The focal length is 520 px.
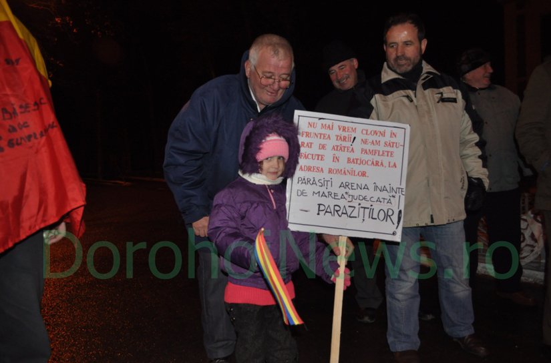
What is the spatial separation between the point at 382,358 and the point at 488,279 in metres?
2.46

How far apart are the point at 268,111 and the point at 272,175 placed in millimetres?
583

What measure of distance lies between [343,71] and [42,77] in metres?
3.08

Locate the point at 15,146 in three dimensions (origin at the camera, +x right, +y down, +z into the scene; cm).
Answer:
(-113, -15, 226)

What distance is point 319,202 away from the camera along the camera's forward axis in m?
3.21

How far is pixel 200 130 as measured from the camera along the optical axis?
3.46 meters

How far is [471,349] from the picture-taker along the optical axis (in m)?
3.83

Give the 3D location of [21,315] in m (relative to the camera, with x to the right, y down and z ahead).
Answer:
(-1.21, 0.64, 2.47)

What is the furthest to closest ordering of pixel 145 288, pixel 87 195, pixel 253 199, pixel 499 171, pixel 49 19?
1. pixel 87 195
2. pixel 49 19
3. pixel 145 288
4. pixel 499 171
5. pixel 253 199

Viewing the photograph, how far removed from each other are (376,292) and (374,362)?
3.33 feet

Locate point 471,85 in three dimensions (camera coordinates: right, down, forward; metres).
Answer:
(1.83, -0.90, 4.84)

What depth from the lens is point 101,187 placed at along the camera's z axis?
21906 mm

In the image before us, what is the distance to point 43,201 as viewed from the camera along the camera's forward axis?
7.69ft

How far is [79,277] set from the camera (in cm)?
628

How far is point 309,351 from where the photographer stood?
13.3 feet

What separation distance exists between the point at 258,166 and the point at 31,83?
1.32 metres

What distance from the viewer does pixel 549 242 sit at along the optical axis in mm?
3625

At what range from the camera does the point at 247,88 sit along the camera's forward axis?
3490mm

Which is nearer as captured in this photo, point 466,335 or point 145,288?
point 466,335

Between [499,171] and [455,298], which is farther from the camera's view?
[499,171]

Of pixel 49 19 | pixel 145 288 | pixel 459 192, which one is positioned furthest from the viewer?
pixel 49 19

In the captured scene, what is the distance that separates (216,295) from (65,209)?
1.51m

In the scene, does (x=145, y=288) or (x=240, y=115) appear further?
(x=145, y=288)
